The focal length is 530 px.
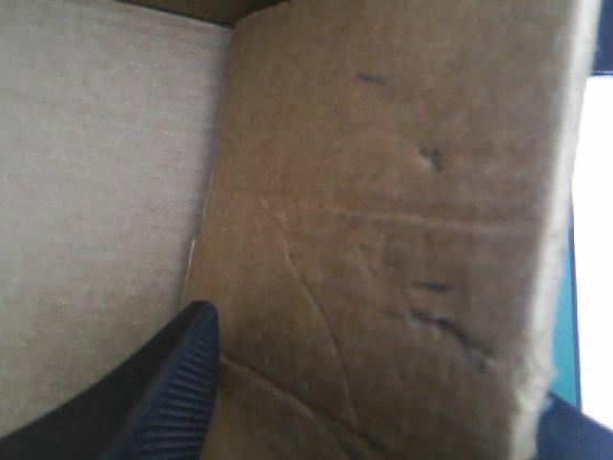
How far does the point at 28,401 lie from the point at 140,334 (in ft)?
0.12

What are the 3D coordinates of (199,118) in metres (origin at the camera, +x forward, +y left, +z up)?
(0.163, 0.033, 0.034)

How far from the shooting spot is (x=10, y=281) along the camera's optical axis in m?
0.15

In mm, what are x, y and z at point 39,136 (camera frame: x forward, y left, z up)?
(155, 77, 27)

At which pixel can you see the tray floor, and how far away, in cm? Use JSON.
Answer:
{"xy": [88, 182], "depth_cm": 15.8}

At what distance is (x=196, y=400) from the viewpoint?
105 mm

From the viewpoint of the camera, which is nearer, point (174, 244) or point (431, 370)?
point (431, 370)

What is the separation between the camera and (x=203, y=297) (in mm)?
148

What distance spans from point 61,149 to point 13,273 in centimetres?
3.8

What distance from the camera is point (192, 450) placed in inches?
4.14

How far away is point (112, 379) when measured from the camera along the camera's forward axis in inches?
3.41

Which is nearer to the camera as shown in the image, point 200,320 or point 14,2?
point 200,320

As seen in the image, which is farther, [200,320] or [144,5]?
[144,5]

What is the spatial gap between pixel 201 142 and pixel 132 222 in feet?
0.10

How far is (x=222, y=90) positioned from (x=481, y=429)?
0.406 feet

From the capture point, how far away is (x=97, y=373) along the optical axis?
16.1 centimetres

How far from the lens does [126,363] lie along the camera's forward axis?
0.09 metres

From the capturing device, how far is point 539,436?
0.07 metres
